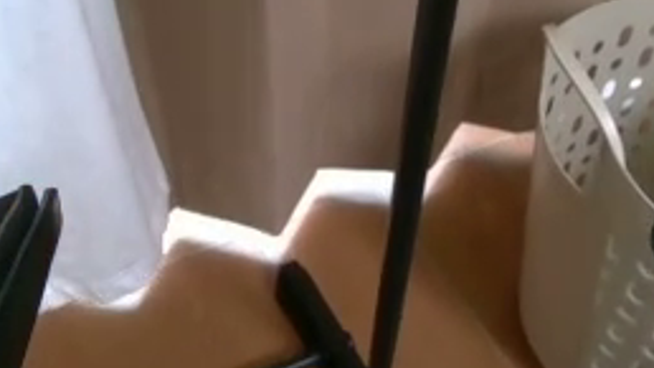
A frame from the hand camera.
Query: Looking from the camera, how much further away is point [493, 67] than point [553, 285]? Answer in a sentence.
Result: The difference in camera distance, point [493, 67] minus point [553, 285], is 22 cm.
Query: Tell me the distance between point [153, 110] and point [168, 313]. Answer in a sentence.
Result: From point [153, 110] to point [168, 313] it is 25 cm.
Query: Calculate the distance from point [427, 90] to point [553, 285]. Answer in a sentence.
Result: A string stretched from point [427, 90] to point [553, 285] would measure 36 cm.
